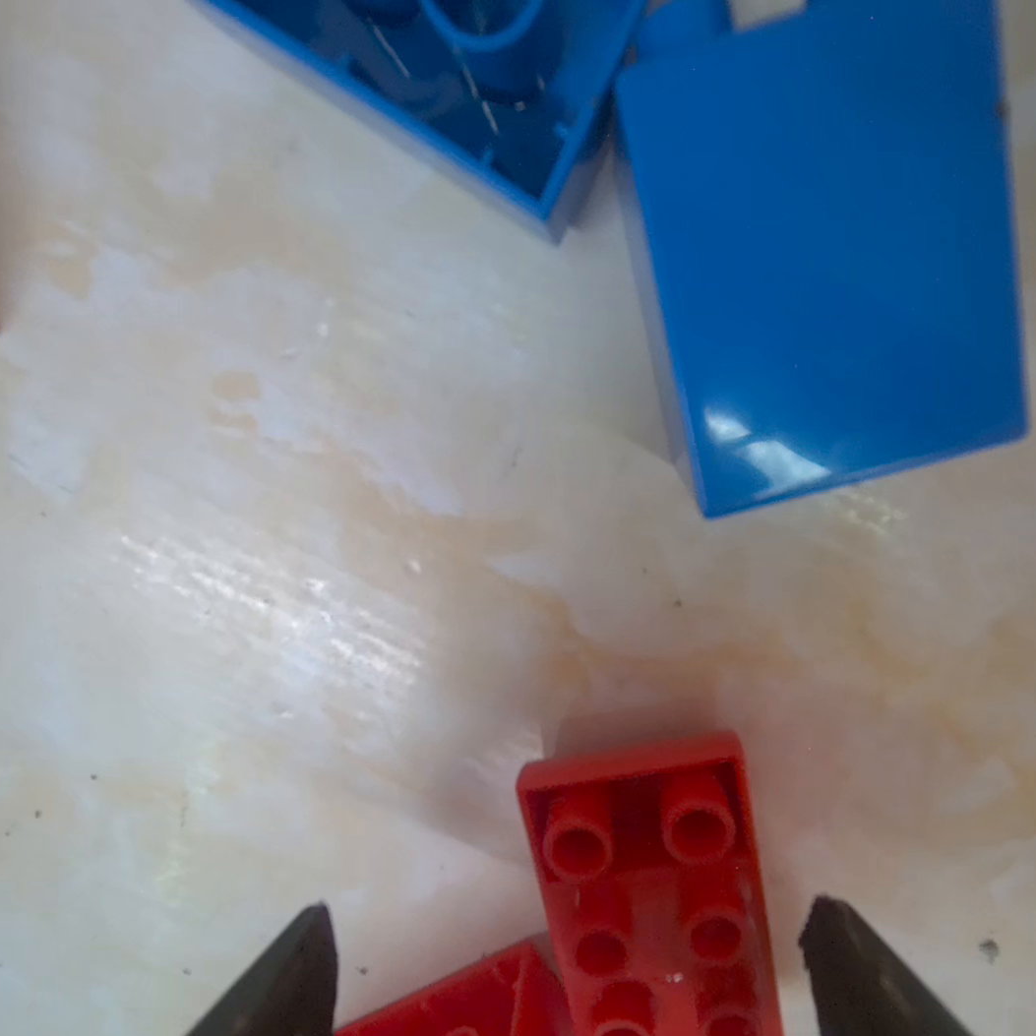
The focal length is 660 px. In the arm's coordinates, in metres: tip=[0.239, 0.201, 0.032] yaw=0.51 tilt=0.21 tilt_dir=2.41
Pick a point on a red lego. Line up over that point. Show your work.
Red lego: pixel (655, 941)
Going straight down, the gripper lands at: (563, 939)
Offset right in the picture: about 0.013 m
Offset up in the picture: about -0.003 m
Picture right, in the arm's axes = (cos(yaw), sin(yaw)) = (cos(0.51), sin(0.51)) = (0.873, 0.488)
Picture up, in the arm's axes = (-sin(yaw), cos(yaw)) = (-0.488, 0.873)
Move = offset right * picture right + offset up * picture up = 0.013 * (0.873, 0.488) + (-0.003) * (-0.488, 0.873) = (0.013, 0.004) m
Goal = tip + move = (0.239, 0.201) + (0.013, 0.004) = (0.252, 0.205) m
Distance to move = sqrt(0.013^2 + 0.004^2) = 0.014 m
Lined up before moving (within 0.02 m)? 0.014 < 0.02, so yes
